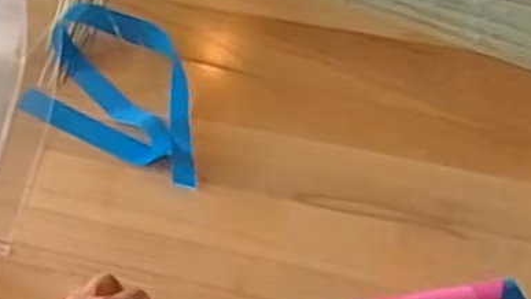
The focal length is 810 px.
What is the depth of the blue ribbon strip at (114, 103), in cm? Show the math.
Edges: (20, 100), (197, 179)
Physical size ≈ 17.5 cm
Size in pixels = √((197 − 20)² + (179 − 100)²) = 194 px
Distance from the camera = focal length × physical size ÷ size in pixels = 810 × 17.5 ÷ 194 = 73.1 cm
